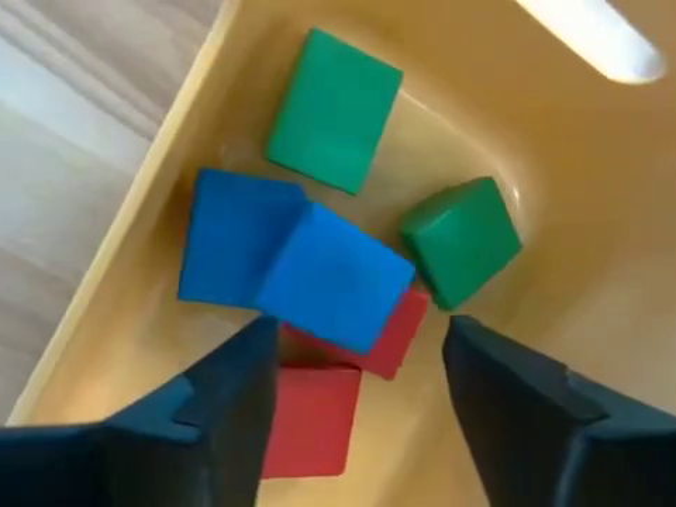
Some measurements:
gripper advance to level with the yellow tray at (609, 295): 24 millimeters.
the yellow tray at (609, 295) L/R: Right.
